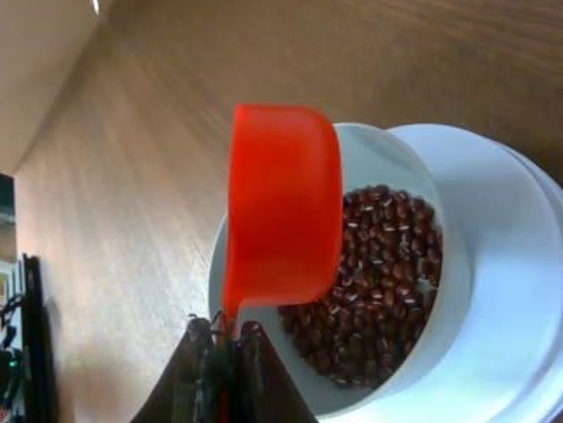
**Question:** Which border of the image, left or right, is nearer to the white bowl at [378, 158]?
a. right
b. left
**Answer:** a. right

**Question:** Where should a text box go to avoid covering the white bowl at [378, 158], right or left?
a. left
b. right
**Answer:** a. left

